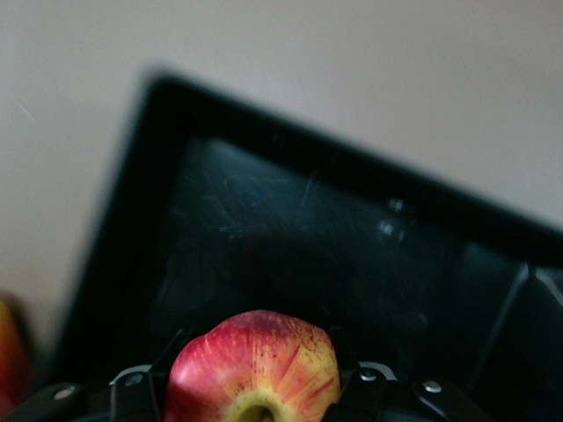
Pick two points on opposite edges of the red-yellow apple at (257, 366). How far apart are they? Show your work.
Real span ≈ 6.2 cm
Edge pixels: (171, 366), (339, 366)
Apparent span = 339 − 171 = 168 px
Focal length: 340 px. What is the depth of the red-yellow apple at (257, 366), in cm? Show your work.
Distance from the camera = focal length × real span ÷ apparent span = 340 × 6.2 ÷ 168 = 12.5 cm
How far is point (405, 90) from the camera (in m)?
0.271
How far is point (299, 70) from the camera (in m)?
0.265
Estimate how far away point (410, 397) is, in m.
0.108
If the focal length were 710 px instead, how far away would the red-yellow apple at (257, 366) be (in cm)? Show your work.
Distance from the camera = focal length × real span ÷ apparent span = 710 × 6.2 ÷ 168 = 26.2 cm
